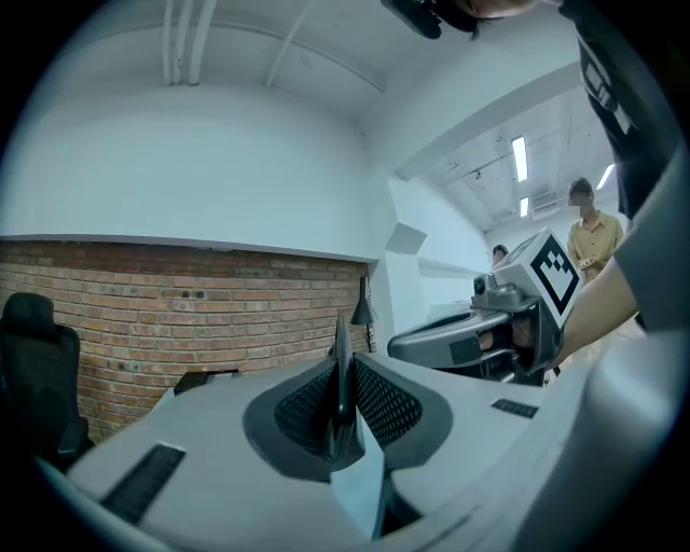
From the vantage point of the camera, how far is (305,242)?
2.678 ft

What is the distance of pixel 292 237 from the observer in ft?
2.559

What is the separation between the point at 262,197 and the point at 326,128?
1.014 metres

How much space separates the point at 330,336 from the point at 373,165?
147.5 centimetres

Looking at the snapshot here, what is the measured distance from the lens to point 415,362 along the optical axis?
0.372 feet

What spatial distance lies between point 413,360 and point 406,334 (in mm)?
23

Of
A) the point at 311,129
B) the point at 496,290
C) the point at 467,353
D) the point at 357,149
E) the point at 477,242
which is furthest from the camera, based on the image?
the point at 477,242

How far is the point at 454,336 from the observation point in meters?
0.102

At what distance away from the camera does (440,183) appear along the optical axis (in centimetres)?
249.9

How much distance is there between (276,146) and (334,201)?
53.0 cm

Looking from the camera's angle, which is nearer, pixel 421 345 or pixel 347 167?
pixel 421 345

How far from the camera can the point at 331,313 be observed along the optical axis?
959 millimetres

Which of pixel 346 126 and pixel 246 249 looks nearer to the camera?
pixel 246 249

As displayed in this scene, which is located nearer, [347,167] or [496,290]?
[496,290]

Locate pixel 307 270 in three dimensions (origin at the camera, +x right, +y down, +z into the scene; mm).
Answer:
(-221, -19, 933)

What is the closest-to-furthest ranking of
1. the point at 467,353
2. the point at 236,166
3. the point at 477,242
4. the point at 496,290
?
the point at 467,353, the point at 496,290, the point at 236,166, the point at 477,242

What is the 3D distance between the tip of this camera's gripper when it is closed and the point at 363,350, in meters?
1.034

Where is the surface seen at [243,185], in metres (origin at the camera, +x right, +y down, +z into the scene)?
(-0.513, -0.438, 0.675)

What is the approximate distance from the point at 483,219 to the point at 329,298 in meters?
5.074

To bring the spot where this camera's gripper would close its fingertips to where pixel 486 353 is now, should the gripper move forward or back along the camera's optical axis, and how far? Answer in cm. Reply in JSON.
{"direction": "back", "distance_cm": 1.8}

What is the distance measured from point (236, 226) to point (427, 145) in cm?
129.4

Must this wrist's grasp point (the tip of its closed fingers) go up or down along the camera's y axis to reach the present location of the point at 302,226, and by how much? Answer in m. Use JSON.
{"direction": "up", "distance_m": 0.300}

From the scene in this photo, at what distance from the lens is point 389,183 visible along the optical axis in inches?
41.58

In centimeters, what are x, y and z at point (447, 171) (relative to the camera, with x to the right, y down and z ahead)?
(172.1, -171.1, 220.0)

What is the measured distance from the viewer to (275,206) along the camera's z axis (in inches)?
29.82

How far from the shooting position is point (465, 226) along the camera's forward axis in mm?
2928

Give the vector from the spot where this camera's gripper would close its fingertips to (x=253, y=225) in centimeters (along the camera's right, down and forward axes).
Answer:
(-43.3, -27.4, 56.7)
